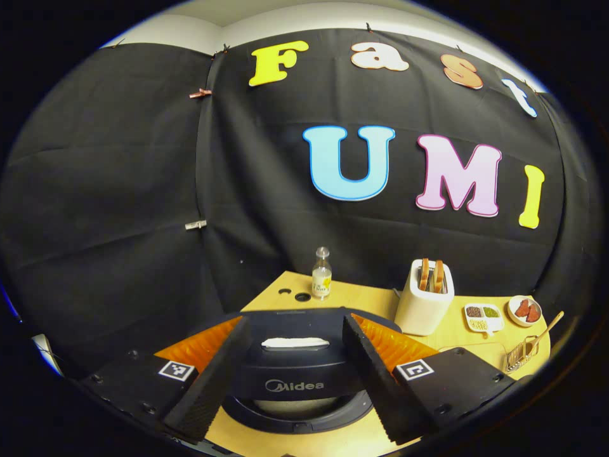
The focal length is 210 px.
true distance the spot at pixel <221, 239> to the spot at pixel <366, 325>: 88.0 cm
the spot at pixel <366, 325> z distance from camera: 12.2 cm
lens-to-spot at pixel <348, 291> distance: 69.1 cm
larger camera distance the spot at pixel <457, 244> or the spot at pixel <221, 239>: the spot at pixel <221, 239>
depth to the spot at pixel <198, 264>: 85.4 cm
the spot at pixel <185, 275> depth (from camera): 78.1 cm
